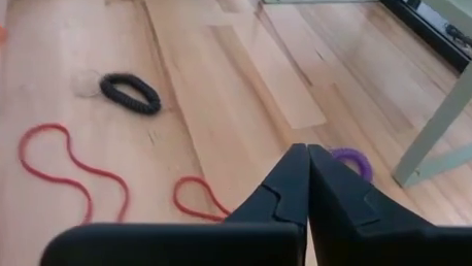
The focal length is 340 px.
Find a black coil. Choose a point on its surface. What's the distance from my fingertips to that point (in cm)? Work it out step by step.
Where the fingertips would meet: at (311, 156), depth ≈ 10.9 cm
Black coil: at (148, 108), depth ≈ 28.9 cm
Forward = object depth - fingertip depth = 28.9 - 10.9 = 18.0 cm
Right of the fingertips ≈ -12.3 cm
Down from the fingertips ≈ -1.1 cm
Straight-line distance = sqrt(forward^2 + right^2 + down^2) = sqrt(18.0^2 + (-12.3)^2 + (-1.1)^2) = 21.8 cm
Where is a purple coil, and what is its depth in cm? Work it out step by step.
Position in the image: (351, 155)
Edge pixels: (337, 147), (373, 173)
Apparent span = sqrt((373 - 337)^2 + (173 - 147)^2) = 44 px
Real span ≈ 3.8 cm
Depth = focal length * real span / apparent span = 340 * 3.8 / 44 = 29.4 cm
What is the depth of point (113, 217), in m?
0.222
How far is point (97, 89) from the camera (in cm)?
29.7
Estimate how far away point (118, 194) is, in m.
0.234
